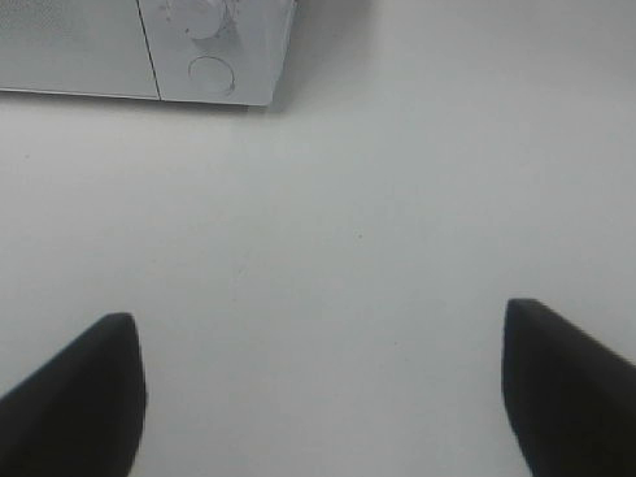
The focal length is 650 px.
I'm wondering whether the round button at column 212, row 76 is less wide than 8 centimetres. True or false?
True
